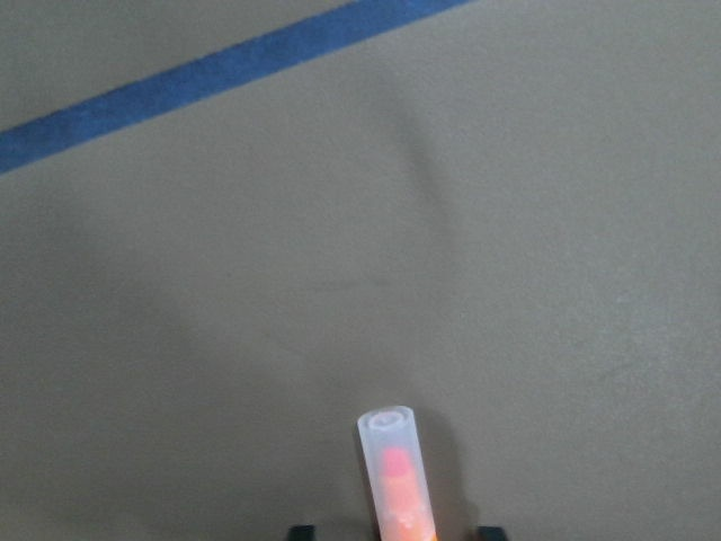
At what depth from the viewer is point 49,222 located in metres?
0.142

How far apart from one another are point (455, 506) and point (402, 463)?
0.085 ft

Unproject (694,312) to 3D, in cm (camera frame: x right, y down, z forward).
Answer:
(9.6, 1.1, 15.0)

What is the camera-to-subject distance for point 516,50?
14.0 cm

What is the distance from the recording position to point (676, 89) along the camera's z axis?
14.2 cm

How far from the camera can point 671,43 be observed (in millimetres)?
140

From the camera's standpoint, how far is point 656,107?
0.143 metres

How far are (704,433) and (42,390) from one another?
193 millimetres

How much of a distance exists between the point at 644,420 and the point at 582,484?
0.026 metres

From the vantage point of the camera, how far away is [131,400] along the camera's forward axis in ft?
0.487

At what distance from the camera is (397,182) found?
143mm

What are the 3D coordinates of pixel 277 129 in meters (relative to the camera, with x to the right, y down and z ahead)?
(-0.022, -0.039, 0.140)

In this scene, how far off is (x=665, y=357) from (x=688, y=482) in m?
0.040

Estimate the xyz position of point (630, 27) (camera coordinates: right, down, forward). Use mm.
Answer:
(72, -66, 140)

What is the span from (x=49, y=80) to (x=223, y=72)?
0.046 m

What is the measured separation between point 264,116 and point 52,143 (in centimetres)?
5.7

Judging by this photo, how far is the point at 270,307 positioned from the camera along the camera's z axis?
146 mm

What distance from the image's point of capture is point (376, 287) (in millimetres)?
147
